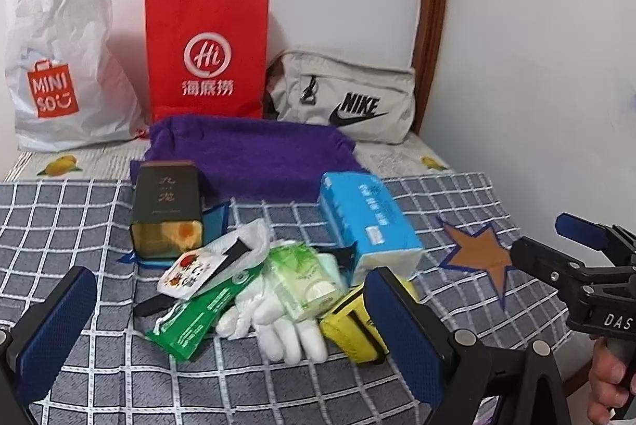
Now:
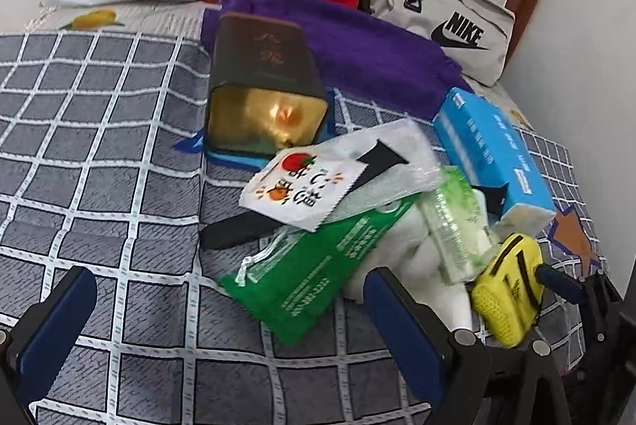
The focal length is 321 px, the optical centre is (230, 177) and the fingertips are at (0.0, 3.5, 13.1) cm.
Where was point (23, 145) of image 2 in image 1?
[27, 265]
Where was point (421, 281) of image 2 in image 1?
[268, 321]
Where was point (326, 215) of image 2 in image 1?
[196, 291]
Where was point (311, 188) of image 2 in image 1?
[192, 276]
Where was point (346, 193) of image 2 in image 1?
[210, 276]
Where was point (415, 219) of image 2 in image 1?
[261, 283]
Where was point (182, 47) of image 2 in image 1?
[121, 188]
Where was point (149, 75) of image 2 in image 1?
[100, 213]
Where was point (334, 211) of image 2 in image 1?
[201, 288]
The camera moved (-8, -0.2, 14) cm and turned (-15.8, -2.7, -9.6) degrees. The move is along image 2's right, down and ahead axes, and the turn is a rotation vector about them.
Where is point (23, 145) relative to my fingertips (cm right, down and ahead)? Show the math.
Same point in image 1: (27, 265)
Lens distortion: too large to triangulate
Estimated depth ≈ 20.9 cm
Right of the camera ≈ -16.0 cm
Down from the camera ≈ -2.5 cm
Offset = (right, down, depth) - fingertips = (-16.0, -2.5, 20.9) - (0.0, 3.5, 13.1) = (-16.0, -6.0, 7.8) cm
Would closing now pinch that exact spot? no
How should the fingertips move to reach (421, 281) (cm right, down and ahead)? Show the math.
Same point in image 1: (268, 321)
Lens distortion: too large to triangulate
Estimated depth ≈ 15.8 cm
Right of the camera ≈ 11.3 cm
Down from the camera ≈ 6.1 cm
Offset = (right, down, depth) - fingertips = (11.3, 6.1, 15.8) - (0.0, 3.5, 13.1) = (11.3, 2.6, 2.7) cm
Would closing now pinch that exact spot? no
